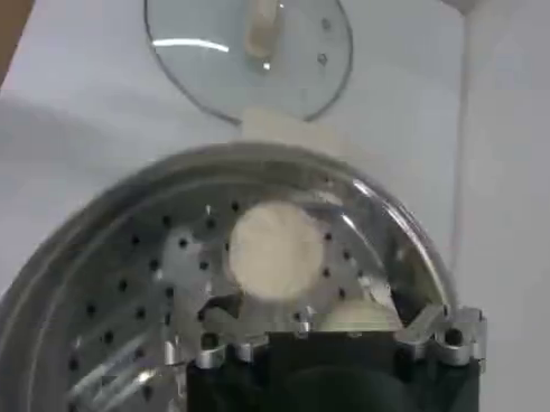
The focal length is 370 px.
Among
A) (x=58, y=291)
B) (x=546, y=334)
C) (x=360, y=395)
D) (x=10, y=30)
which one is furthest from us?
(x=10, y=30)

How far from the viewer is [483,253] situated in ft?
1.616

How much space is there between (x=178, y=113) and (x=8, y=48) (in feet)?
2.856

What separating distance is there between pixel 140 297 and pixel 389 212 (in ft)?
0.615

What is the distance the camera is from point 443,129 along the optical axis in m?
0.570

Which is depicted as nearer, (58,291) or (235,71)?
(58,291)

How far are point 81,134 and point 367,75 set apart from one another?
1.302 ft

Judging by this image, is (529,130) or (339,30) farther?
(339,30)

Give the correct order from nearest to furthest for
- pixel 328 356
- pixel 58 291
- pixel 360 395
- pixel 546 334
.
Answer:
pixel 360 395
pixel 328 356
pixel 58 291
pixel 546 334

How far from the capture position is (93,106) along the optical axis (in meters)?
0.434

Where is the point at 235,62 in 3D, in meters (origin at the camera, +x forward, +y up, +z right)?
(0.489, 0.190, -0.051)

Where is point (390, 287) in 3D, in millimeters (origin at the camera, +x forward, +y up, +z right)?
(302, -69, 98)

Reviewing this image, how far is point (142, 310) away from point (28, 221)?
0.213 meters

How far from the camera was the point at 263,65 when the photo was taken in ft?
1.635

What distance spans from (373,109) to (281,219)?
348mm

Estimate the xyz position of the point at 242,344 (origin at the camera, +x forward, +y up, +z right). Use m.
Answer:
(0.127, -0.048, -0.011)

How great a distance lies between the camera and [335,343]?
127mm

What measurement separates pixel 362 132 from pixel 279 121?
0.953ft

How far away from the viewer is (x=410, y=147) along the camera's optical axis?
54.5 cm

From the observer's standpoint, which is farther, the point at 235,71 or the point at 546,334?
the point at 235,71

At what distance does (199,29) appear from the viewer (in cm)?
48.6

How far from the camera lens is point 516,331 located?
1.362ft

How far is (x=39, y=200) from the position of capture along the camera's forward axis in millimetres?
399
